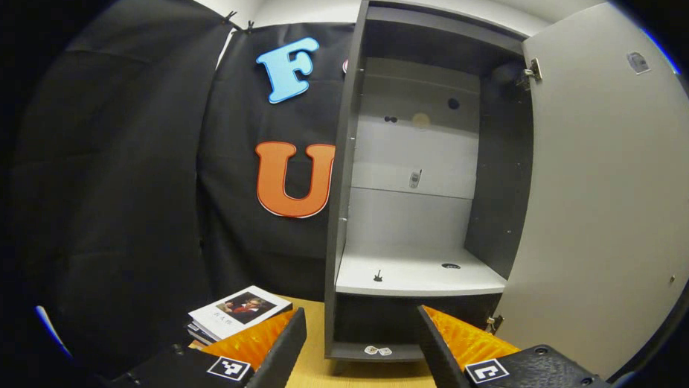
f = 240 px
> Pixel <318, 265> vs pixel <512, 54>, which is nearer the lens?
Pixel <512, 54>.
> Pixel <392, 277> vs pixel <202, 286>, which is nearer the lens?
Pixel <392, 277>.
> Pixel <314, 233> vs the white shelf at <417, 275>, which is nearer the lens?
The white shelf at <417, 275>.
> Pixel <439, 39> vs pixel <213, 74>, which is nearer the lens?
Pixel <439, 39>.
